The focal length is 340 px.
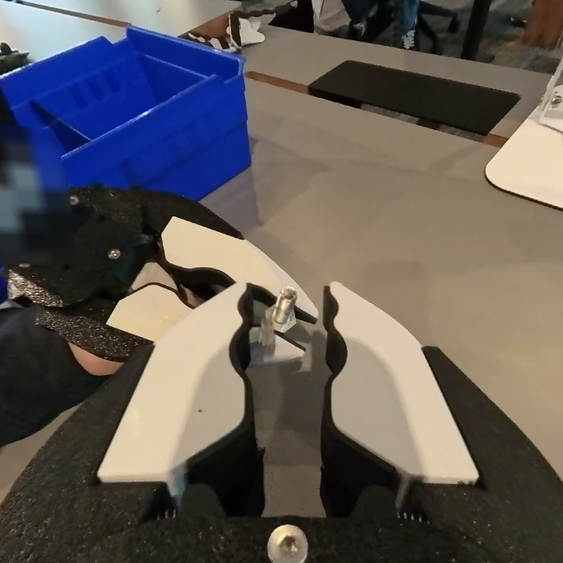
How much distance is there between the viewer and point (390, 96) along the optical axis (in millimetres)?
458

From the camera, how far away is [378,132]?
1.352 feet

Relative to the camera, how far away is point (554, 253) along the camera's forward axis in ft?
0.880

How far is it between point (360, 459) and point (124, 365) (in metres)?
0.063

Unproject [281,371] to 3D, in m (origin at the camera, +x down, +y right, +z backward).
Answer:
(0.065, 0.000, -0.234)

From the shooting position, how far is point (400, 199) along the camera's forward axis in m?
0.333

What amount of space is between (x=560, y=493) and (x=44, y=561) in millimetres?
84

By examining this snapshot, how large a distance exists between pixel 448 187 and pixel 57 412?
38.1 cm

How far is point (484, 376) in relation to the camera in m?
0.213

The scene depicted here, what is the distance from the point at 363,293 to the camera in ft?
0.881

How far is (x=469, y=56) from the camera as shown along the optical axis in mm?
1720

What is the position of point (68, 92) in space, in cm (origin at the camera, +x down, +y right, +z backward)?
(-21.1, -24.2, -41.4)

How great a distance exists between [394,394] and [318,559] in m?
0.040

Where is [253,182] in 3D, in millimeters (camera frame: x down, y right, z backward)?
(-105, -30, -382)

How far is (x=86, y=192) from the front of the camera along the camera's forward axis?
18.7 cm

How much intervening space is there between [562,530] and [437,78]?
0.546 metres

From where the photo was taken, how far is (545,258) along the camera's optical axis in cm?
26.6
